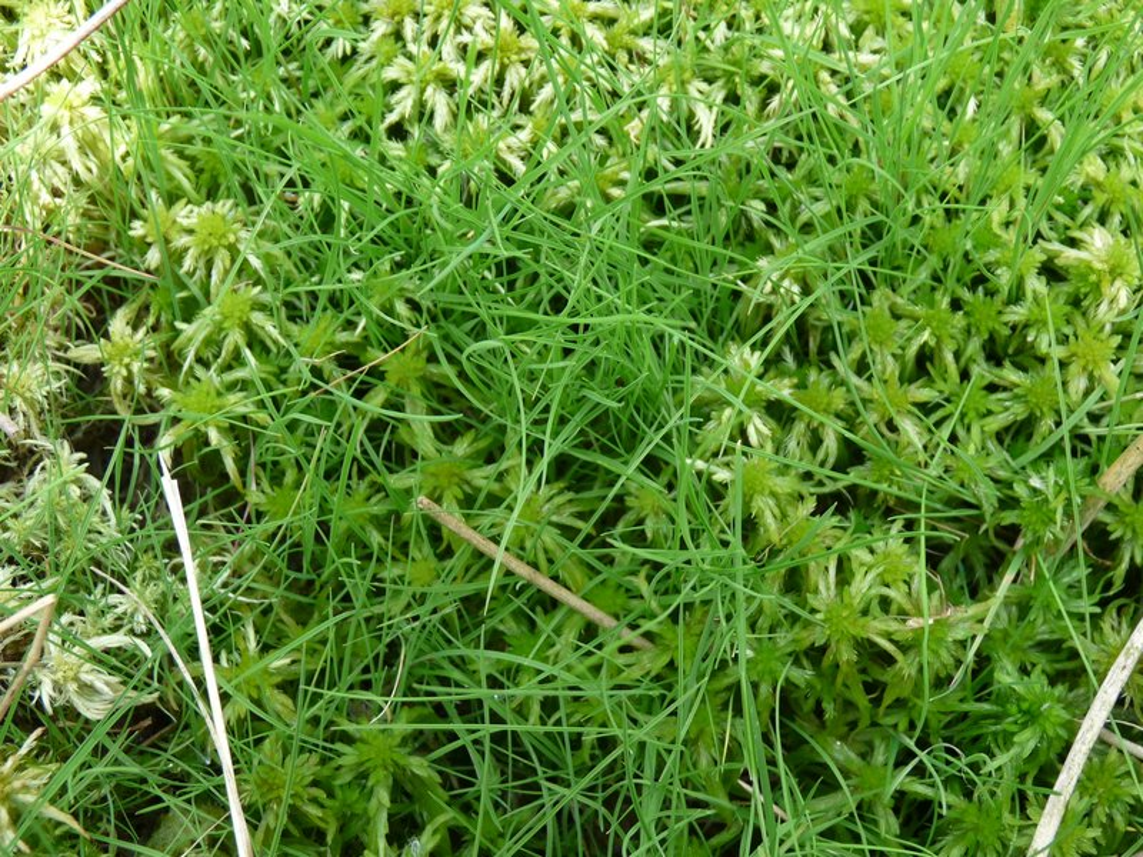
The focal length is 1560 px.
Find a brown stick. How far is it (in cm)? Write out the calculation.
Pixel: (529, 572)
Opposite edges: (417, 500), (649, 649)
Span in the image = √((649 − 417)² + (649 − 500)²) = 276 px
True span ≈ 5.0 cm
Depth = focal length × true span ÷ span in the image = 1560 × 5.0 ÷ 276 = 28.3 cm
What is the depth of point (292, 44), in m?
0.32
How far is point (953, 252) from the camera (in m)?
0.30
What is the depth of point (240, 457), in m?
0.30
